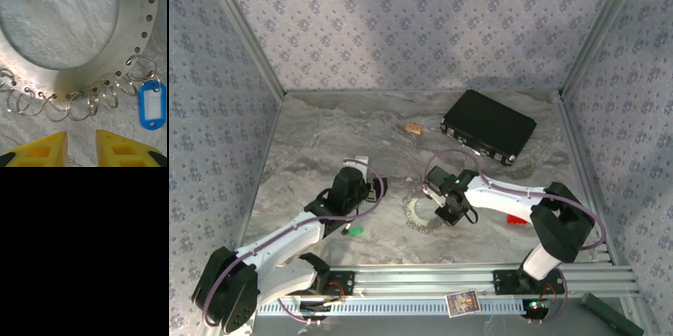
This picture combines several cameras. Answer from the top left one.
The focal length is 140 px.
the blue key at column 151, row 104 how wide
Use inches.
Somewhere near 0.9 inches.

